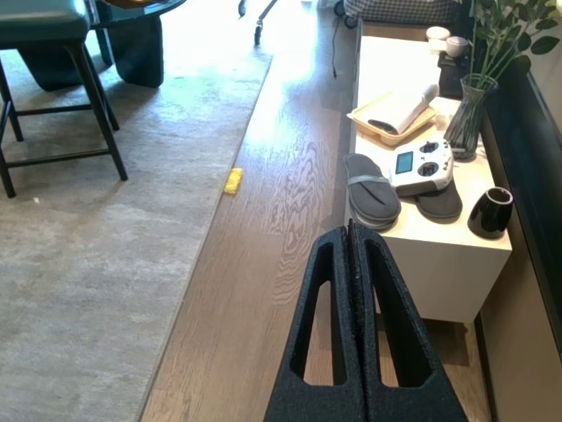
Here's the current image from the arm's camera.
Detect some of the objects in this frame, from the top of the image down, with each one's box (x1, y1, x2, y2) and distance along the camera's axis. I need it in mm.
- green plant: [471, 0, 560, 88]; 1150 mm
- glass vase: [445, 73, 498, 161]; 1290 mm
- white handheld device: [365, 84, 439, 135]; 1338 mm
- wooden tray: [347, 93, 437, 146]; 1375 mm
- white remote controller: [389, 138, 454, 196]; 1157 mm
- gray slipper: [344, 153, 401, 230]; 1089 mm
- yellow sponge: [224, 168, 243, 195]; 1785 mm
- gray slipper: [417, 180, 462, 223]; 1121 mm
- black cup: [467, 187, 513, 239]; 1071 mm

